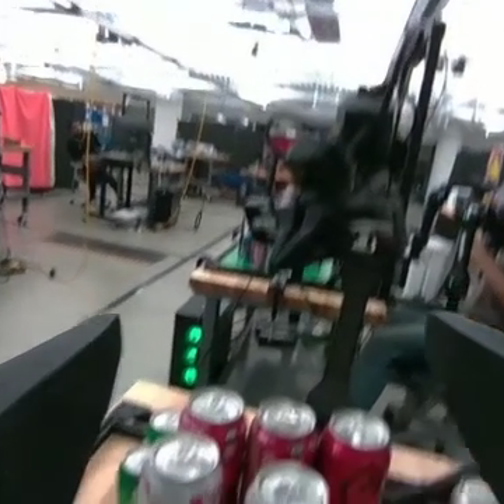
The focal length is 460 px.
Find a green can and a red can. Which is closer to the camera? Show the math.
Green can: pixel (167, 417), depth ≈ 68.0 cm
Red can: pixel (356, 450), depth ≈ 39.8 cm
Compare the depths: 39.8 < 68.0
Closer: red can
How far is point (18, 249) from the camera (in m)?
4.513
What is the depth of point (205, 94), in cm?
548.6
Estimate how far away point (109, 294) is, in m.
3.772
